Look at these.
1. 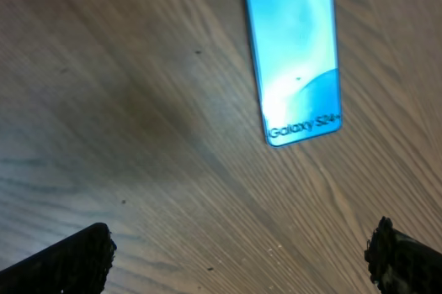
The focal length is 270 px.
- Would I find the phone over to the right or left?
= right
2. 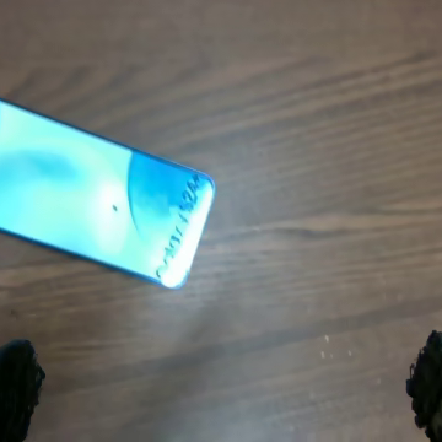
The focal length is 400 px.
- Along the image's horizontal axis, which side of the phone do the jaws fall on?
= right
